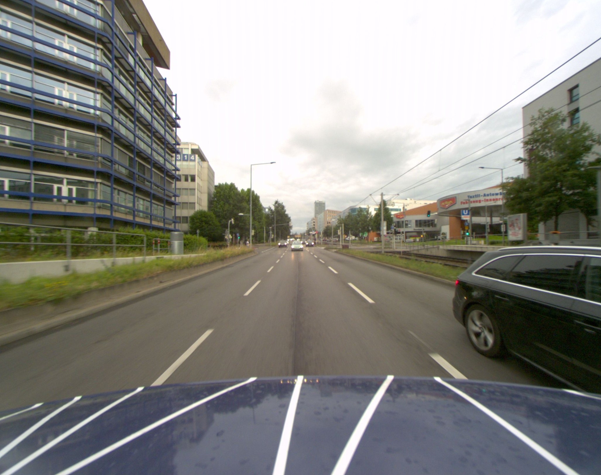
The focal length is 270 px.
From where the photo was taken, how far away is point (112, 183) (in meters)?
22.9

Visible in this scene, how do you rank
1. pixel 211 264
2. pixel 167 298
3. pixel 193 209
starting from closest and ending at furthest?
pixel 167 298, pixel 211 264, pixel 193 209

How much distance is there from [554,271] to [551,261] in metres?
0.29

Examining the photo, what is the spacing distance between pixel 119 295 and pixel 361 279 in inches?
331

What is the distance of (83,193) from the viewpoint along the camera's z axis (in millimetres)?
26098

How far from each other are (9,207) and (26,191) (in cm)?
148

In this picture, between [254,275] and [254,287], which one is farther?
[254,275]

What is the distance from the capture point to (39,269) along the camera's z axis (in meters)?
7.44

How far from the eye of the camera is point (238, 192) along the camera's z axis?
215 ft

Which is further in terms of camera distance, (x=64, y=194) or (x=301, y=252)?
(x=301, y=252)

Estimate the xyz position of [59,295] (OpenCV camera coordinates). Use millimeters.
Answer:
(-5711, 1380, 6274)

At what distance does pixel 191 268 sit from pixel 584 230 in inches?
1812

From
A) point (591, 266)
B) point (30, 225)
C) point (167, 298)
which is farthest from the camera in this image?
point (30, 225)

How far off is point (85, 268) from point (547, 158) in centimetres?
4082

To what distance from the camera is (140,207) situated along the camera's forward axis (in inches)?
1165

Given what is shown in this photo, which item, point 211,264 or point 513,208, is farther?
point 513,208

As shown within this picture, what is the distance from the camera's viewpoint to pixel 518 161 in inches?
1311

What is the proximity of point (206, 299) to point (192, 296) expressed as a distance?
819mm

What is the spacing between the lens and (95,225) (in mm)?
22220

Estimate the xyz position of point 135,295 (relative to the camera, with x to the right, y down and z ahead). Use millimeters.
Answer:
(-5290, 1844, 8451)

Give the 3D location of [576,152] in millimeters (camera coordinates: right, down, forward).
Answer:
(26244, -8059, 25563)

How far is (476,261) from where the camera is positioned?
3.79 meters

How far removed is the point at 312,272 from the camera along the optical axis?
44.6ft
